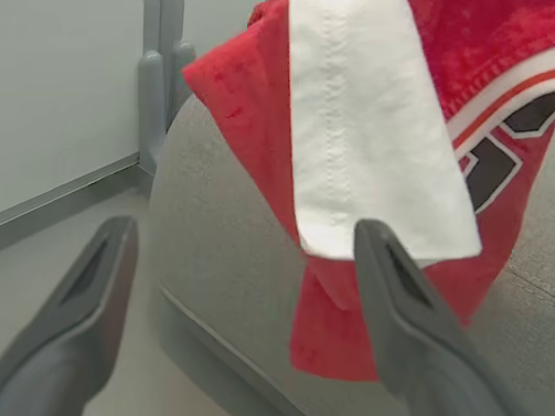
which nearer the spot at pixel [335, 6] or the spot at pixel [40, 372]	The spot at pixel [40, 372].
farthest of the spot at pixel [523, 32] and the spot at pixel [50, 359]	The spot at pixel [523, 32].
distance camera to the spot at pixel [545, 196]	384 mm.
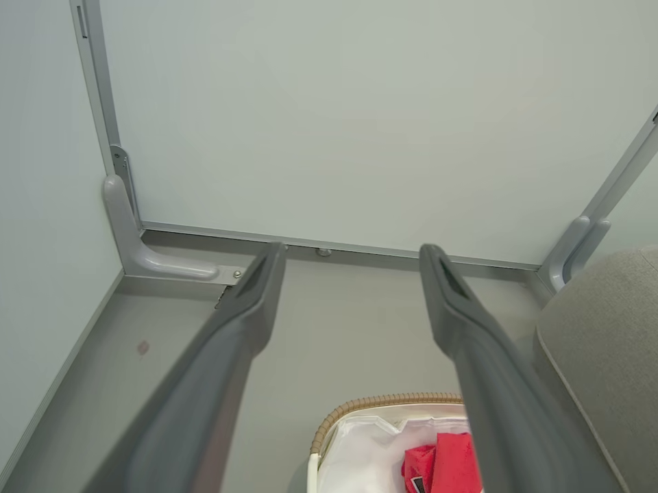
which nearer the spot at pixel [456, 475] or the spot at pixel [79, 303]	The spot at pixel [456, 475].
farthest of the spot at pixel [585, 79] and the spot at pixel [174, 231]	The spot at pixel [174, 231].
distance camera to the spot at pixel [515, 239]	771 mm.
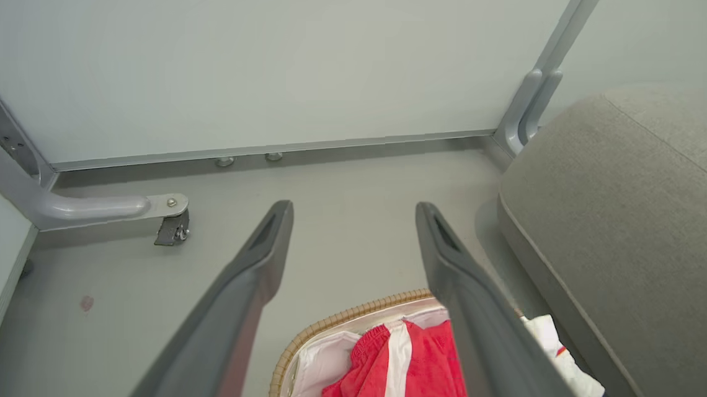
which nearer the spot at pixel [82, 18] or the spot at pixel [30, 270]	The spot at pixel [82, 18].
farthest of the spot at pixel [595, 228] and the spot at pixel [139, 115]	The spot at pixel [139, 115].
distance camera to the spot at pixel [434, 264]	86 mm.
